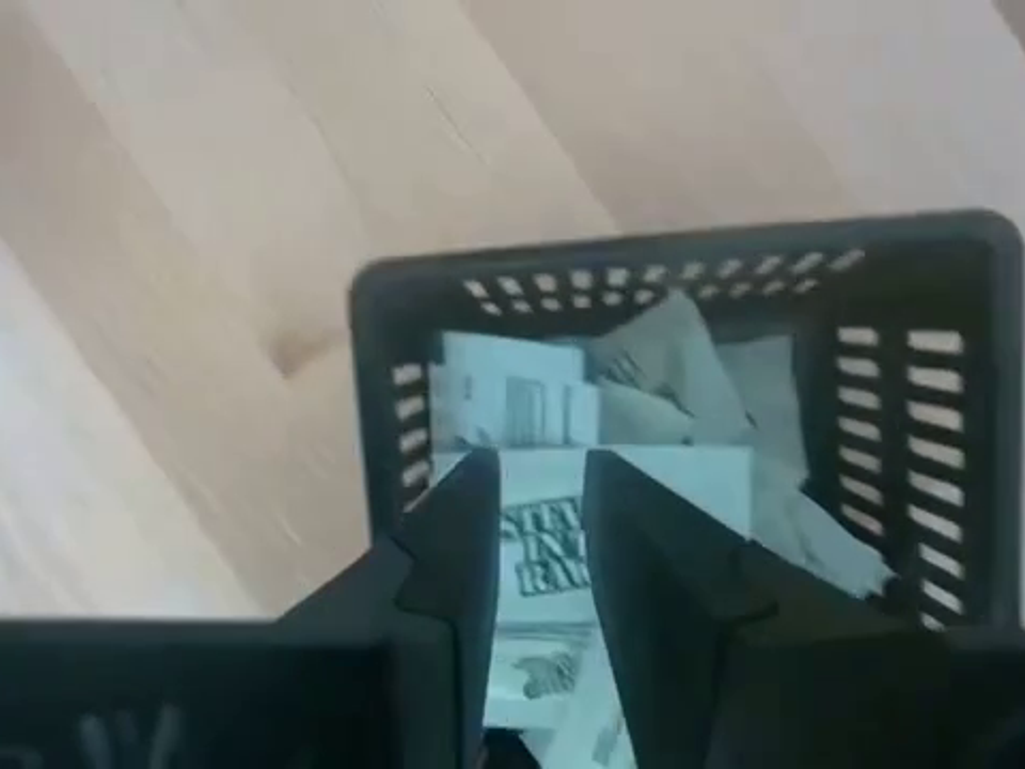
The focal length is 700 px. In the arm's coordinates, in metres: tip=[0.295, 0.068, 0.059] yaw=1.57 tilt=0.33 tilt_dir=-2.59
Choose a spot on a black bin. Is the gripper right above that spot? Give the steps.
Black bin: pixel (955, 374)
Spot straight below the gripper: (547, 466)
Gap right in the image ≈ 0.072 m
Gap up in the image ≈ 0.019 m
Image right, in the arm's axes = (cos(yaw), sin(yaw)) = (cos(1.57), sin(1.57)) = (0.001, 1.000)
Image up, in the arm's axes = (-sin(yaw), cos(yaw)) = (-1.000, 0.001)
Move = gap right × image right + gap up × image up = 0.072 × (0.001, 1.000) + 0.019 × (-1.000, 0.001) = (-0.019, 0.072) m
Goal = tip + move = (0.295, 0.068) + (-0.019, 0.072) = (0.276, 0.140) m
Length of the move = √((-0.019)² + 0.072²) = 0.074 m
Lined up (within 0.02 m)? 0.074 ≥ 0.02, so no
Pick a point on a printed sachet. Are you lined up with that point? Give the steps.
Printed sachet: pixel (541, 550)
Spot straight below the gripper: (547, 466)
Gap right in the image ≈ -0.001 m
Gap up in the image ≈ -0.016 m
Image right, in the arm's axes = (cos(yaw), sin(yaw)) = (cos(1.57), sin(1.57)) = (0.001, 1.000)
Image up, in the arm's axes = (-sin(yaw), cos(yaw)) = (-1.000, 0.001)
Move = gap right × image right + gap up × image up = -0.001 × (0.001, 1.000) + (-0.016) × (-1.000, 0.001) = (0.016, -0.001) m
Goal = tip + move = (0.295, 0.068) + (0.016, -0.001) = (0.311, 0.067) m
Length of the move = √(0.016² + (-0.001)²) = 0.016 m
Lined up (within 0.02 m)? 0.016 < 0.02, so yes
